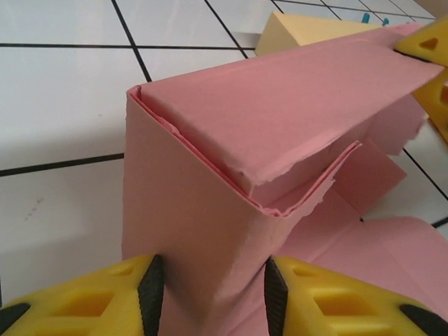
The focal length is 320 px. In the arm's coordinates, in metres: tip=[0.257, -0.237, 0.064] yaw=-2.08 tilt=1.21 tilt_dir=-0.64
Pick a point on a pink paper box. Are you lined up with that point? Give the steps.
Pink paper box: at (243, 148)
Going straight down, the gripper lands at: (213, 270)
Offset right in the image ≈ -0.009 m (measured in the arm's xy plane; from this camera angle, the point appears right of the landing spot)
Offset up in the image ≈ 0.006 m
Image right, in the arm's axes = (cos(yaw), sin(yaw)) = (cos(-2.08), sin(-2.08)) = (-0.487, -0.873)
Image up, in the arm's axes = (-sin(yaw), cos(yaw)) = (0.873, -0.487)
Move = offset right × image right + offset up × image up = -0.009 × (-0.487, -0.873) + 0.006 × (0.873, -0.487) = (0.010, 0.005) m
Goal = tip + move = (0.257, -0.237) + (0.010, 0.005) = (0.267, -0.232) m
Length of the move = √(0.010² + 0.005²) = 0.011 m
Lined up (within 0.02 m)? 0.011 < 0.02, so yes
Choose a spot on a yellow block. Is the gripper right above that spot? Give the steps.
Yellow block: at (286, 31)
Going straight down, the gripper lands at: (213, 270)
Offset right in the image ≈ 0.068 m
Offset up in the image ≈ 0.205 m
Image right, in the arm's axes = (cos(yaw), sin(yaw)) = (cos(-2.08), sin(-2.08)) = (-0.487, -0.873)
Image up, in the arm's axes = (-sin(yaw), cos(yaw)) = (0.873, -0.487)
Move = offset right × image right + offset up × image up = 0.068 × (-0.487, -0.873) + 0.205 × (0.873, -0.487) = (0.146, -0.159) m
Goal = tip + move = (0.257, -0.237) + (0.146, -0.159) = (0.403, -0.396) m
Length of the move = √(0.146² + (-0.159)²) = 0.216 m
Lined up (within 0.02 m)? 0.216 ≥ 0.02, so no
